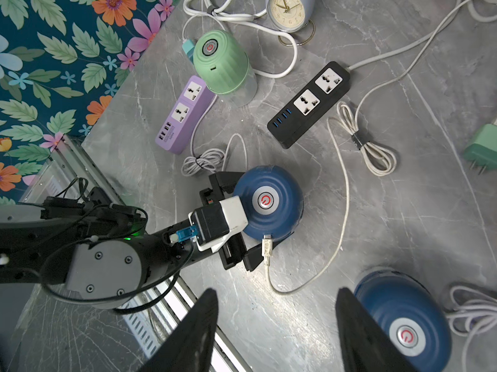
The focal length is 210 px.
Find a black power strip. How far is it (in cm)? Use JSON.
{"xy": [328, 87], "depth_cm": 35.4}
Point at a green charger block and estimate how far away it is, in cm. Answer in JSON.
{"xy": [489, 150], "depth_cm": 27.4}
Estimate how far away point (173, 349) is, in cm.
6.2
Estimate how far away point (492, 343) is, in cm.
25.7
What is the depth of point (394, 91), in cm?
35.0
